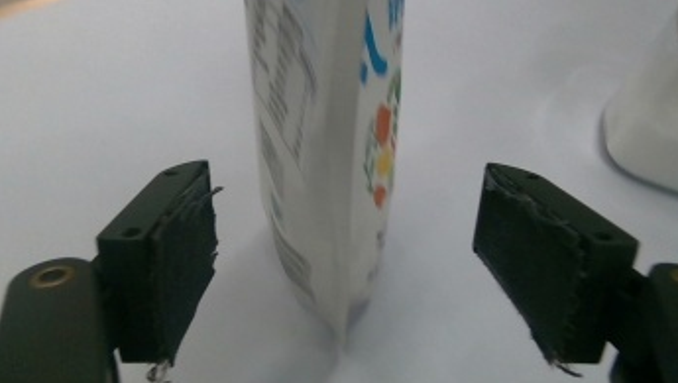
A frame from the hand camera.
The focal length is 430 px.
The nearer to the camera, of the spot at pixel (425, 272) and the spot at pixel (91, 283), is the spot at pixel (91, 283).
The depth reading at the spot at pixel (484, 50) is 0.291m.
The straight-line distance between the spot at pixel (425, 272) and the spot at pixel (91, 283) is 0.147m.
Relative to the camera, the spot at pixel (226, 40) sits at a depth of 0.283m.
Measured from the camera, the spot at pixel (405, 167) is 0.225m away.
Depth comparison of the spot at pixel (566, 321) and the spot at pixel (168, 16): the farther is the spot at pixel (168, 16).
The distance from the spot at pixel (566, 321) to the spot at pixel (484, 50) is 0.250m.
